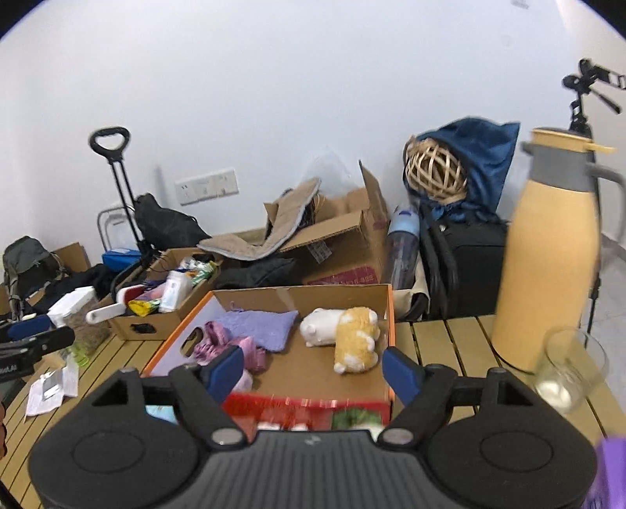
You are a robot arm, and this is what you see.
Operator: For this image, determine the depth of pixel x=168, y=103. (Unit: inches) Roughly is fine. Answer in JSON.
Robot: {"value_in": 32}
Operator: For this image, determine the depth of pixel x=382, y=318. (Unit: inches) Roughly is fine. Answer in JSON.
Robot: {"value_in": 18}
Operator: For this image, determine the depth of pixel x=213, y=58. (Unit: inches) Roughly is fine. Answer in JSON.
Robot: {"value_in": 29}
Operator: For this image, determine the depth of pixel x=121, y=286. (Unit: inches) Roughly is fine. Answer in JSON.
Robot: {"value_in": 27}
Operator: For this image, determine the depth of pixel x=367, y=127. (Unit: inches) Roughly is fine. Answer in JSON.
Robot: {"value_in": 32}
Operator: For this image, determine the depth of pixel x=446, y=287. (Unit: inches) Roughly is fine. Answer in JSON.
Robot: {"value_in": 17}
